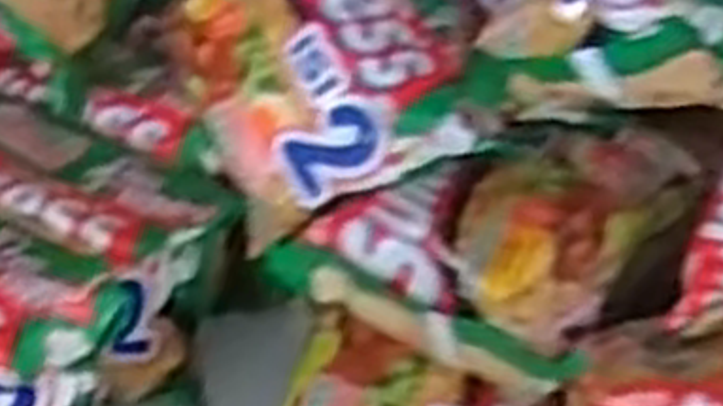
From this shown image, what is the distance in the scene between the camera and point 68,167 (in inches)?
23.42

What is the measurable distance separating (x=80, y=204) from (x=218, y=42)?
3.45 inches

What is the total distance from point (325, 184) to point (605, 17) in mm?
123

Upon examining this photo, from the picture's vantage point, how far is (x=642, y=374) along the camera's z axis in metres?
0.552

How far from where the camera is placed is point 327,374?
22.60 inches

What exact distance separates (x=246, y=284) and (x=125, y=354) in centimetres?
8.2

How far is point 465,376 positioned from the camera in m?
0.580

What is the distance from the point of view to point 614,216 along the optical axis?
565 millimetres

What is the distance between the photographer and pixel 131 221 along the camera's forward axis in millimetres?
573

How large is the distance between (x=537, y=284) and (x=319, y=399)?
97 mm

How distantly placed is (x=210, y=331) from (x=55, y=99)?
0.403ft

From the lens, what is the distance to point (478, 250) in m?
0.549

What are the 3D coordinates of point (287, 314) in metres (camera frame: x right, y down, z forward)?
(-0.032, 0.049, 0.660)

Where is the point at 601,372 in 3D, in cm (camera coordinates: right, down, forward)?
(8.6, 6.1, 54.6)

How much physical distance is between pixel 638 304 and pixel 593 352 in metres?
0.042

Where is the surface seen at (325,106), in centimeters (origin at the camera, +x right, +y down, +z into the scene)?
(-1.4, -3.7, 57.9)

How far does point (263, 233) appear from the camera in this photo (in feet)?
1.940

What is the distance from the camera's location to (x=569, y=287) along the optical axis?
0.542 meters
